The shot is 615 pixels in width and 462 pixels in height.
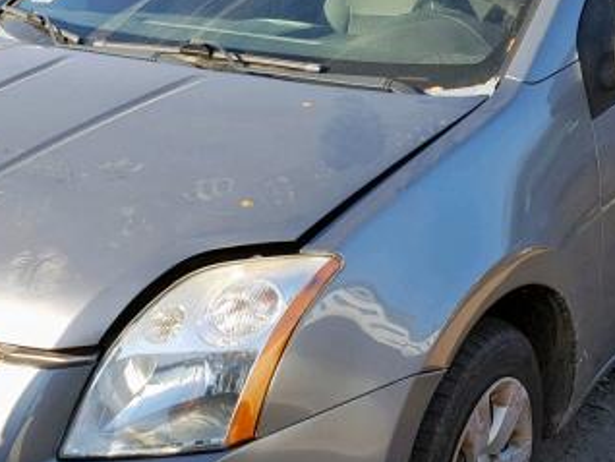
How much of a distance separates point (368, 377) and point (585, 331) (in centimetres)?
94

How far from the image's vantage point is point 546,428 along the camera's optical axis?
3024 millimetres

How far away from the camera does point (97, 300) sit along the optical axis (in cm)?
215

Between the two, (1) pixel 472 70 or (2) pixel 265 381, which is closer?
(2) pixel 265 381

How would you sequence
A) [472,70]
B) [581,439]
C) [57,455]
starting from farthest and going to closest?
[581,439] > [472,70] > [57,455]

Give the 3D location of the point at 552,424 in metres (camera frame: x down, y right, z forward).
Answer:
(0.46, 0.59, 3.05)

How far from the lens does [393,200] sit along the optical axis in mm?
2382

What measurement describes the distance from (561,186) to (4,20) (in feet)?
5.53

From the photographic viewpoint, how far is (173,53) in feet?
10.3

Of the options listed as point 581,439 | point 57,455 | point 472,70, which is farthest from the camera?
point 581,439

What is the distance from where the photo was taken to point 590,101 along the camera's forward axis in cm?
293

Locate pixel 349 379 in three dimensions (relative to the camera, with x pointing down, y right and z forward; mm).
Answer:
(260, 72, 2214)

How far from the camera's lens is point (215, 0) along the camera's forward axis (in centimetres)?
337

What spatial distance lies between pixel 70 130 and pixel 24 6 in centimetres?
105

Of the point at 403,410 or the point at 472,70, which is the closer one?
the point at 403,410

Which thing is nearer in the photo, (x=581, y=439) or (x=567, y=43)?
(x=567, y=43)

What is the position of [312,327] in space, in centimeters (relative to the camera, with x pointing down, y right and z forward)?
(17, 1, 218)

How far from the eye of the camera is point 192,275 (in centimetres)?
222

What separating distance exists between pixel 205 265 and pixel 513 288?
70cm

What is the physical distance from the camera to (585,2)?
3.00 meters

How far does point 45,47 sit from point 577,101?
53.6 inches

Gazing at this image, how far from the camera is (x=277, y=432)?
2.14 meters

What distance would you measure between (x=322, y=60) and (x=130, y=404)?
3.86ft
